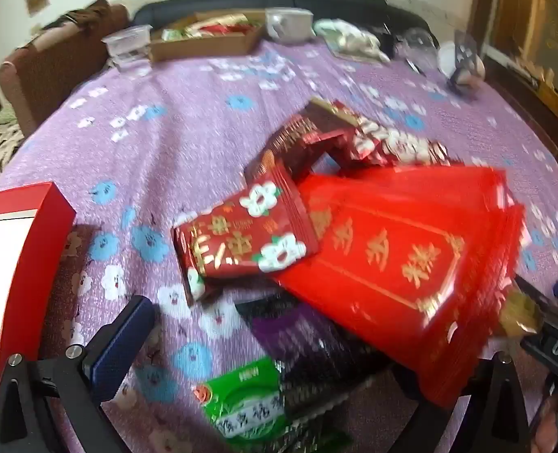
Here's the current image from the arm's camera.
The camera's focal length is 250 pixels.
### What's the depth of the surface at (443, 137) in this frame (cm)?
21.3 centimetres

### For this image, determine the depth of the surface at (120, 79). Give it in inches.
10.3 inches

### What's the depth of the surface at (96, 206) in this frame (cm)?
13.7 centimetres

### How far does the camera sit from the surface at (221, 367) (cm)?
9.3 centimetres

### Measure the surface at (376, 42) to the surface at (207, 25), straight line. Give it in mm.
346 millimetres

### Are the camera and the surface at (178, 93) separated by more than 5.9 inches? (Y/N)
Y

